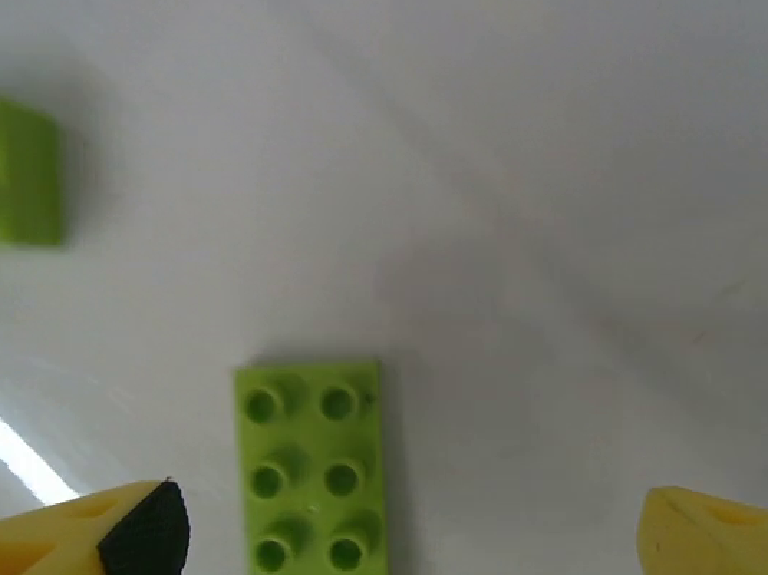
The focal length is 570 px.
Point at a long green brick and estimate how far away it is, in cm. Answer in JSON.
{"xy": [312, 502], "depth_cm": 12.1}
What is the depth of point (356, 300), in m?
0.13
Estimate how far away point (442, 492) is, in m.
0.13
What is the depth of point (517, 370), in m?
0.13
